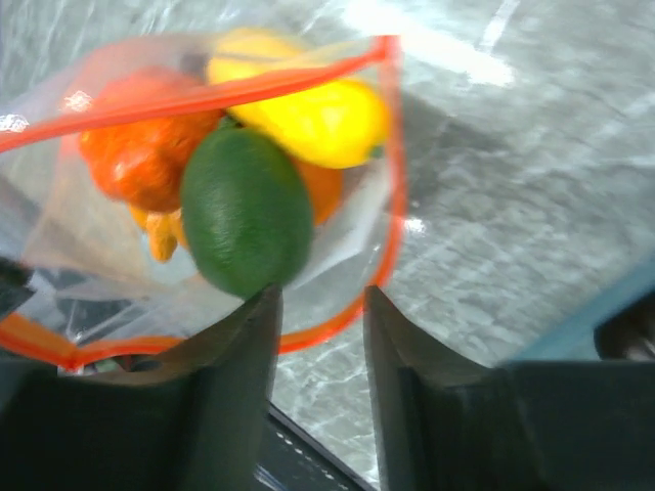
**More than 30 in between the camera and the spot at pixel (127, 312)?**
Nope.

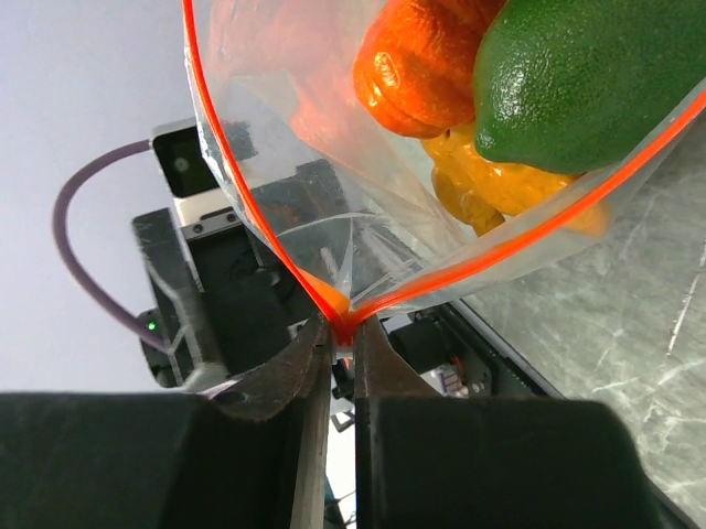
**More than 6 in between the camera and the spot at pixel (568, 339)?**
Yep.

